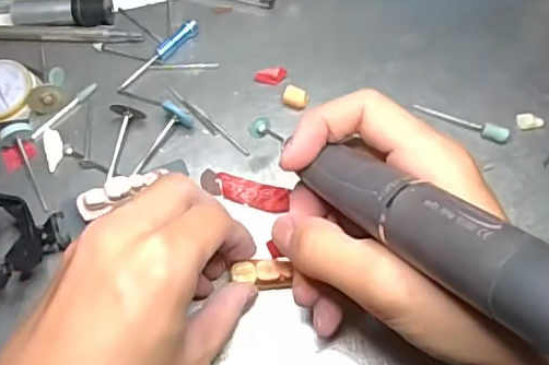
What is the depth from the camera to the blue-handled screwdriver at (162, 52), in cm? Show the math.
Edges: (118, 91), (197, 23)
True size across the view: about 6.0 cm
Size in the image = sqrt((197 - 118)^2 + (91 - 23)^2) = 104 px
Focal length: about 620 px
Depth = focal length * true size / size in the image = 620 * 6.0 / 104 = 35.8 cm
